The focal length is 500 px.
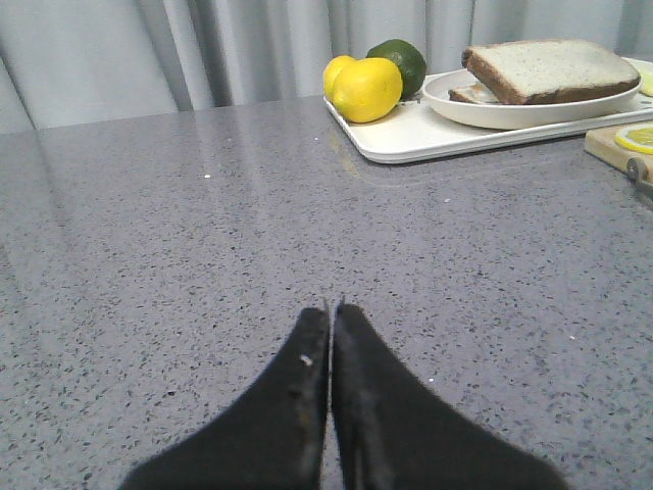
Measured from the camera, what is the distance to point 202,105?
0.703 meters

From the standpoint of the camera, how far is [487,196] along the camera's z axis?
343 mm

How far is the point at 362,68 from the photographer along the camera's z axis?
514mm

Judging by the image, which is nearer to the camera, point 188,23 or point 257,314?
point 257,314

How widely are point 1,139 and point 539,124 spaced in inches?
25.41

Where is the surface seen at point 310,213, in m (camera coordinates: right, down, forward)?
(-0.012, -0.006, 0.349)

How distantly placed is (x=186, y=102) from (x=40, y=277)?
0.442 meters

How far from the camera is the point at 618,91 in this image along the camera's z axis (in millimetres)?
444

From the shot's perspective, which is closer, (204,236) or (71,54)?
(204,236)

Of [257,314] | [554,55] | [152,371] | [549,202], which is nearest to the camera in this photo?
[152,371]

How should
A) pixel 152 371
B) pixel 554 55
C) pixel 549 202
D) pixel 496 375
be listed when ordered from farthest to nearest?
pixel 554 55 → pixel 549 202 → pixel 152 371 → pixel 496 375

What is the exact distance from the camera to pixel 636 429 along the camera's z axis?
0.558 ft

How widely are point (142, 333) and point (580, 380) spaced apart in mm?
195

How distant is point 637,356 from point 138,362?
210mm

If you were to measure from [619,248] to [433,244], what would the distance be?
0.096 m

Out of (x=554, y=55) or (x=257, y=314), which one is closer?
(x=257, y=314)

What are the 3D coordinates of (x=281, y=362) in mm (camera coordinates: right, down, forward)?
(-8, 25, 91)

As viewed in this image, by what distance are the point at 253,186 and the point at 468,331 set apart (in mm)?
238

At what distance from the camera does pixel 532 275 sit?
25.3cm

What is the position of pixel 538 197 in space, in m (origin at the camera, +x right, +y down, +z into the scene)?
(0.140, -0.016, 0.334)

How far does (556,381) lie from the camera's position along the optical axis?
192 millimetres

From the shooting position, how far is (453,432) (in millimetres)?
67

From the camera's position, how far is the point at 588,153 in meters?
0.397
